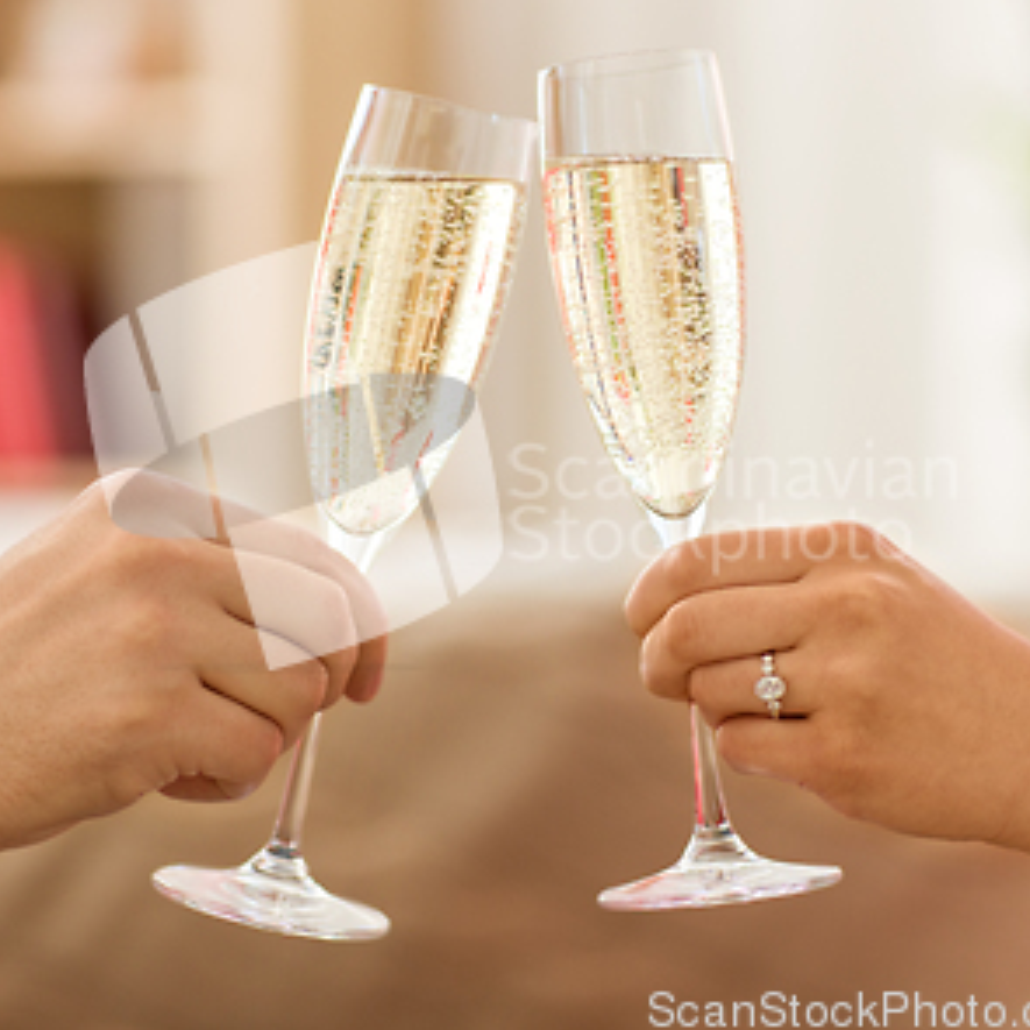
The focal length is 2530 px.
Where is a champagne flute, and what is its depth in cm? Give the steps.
Pixel: (661, 354)
Edges: (626, 61), (717, 899)
Size in pixels = sqrt((717 - 626)**2 + (899 - 61)**2) = 843 px
Real size ~ 22.2 cm
Distance = focal length * real size / size in pixels = 2530 * 22.2 / 843 = 66.6 cm
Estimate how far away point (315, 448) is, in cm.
67.9
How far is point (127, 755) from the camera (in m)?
0.63
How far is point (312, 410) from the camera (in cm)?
67.7
